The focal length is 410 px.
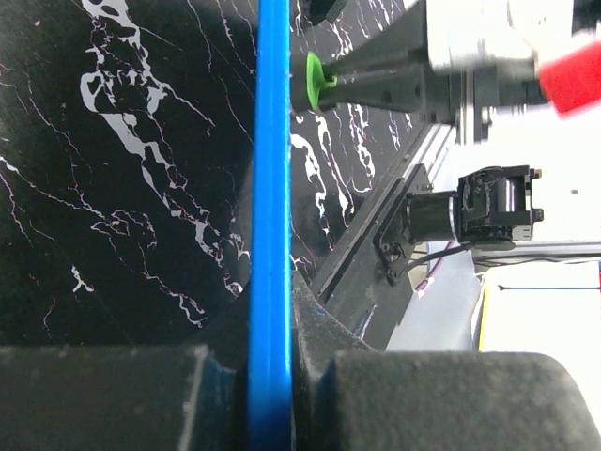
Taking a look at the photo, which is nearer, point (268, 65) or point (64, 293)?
point (268, 65)

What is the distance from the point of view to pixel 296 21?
36.8 centimetres

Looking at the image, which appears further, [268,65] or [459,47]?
[459,47]

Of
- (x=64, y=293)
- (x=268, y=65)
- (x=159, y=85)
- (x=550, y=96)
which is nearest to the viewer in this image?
(x=268, y=65)

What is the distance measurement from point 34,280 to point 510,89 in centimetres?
20.8

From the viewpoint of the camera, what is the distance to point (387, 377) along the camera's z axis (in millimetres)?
33

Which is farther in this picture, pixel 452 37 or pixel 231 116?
pixel 231 116

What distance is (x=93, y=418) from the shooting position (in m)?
0.030

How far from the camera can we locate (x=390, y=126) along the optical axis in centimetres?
52.7

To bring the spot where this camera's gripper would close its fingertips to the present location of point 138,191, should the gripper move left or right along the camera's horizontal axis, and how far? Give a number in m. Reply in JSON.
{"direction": "left", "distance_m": 0.083}

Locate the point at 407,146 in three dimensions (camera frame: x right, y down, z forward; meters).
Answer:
(0.147, -0.110, 0.569)

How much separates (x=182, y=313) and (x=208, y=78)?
15.6 cm

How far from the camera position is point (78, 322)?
0.192 meters

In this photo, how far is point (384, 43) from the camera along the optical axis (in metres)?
0.222

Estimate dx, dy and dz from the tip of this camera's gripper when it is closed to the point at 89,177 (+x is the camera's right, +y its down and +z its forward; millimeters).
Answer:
(-99, -44, 53)

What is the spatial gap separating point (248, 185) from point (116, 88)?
112 mm

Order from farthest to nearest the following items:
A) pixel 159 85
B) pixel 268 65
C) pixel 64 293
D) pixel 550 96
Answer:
pixel 159 85, pixel 64 293, pixel 550 96, pixel 268 65

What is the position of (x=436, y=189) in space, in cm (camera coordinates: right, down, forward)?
(21.7, -5.8, 65.9)

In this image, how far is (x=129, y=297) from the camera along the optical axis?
21.5cm

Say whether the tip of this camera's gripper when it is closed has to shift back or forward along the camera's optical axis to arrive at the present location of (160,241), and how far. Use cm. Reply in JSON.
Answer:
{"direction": "forward", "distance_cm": 8.5}

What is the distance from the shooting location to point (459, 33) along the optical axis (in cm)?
13.9

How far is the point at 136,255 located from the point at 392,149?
0.386 m

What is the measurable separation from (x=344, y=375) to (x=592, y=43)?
140 mm

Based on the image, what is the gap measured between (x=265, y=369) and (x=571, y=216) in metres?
0.455

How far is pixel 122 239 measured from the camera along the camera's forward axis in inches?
8.45

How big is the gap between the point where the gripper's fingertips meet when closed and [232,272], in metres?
0.136

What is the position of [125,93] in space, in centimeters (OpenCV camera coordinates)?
(-9.8, -7.3, 22.2)
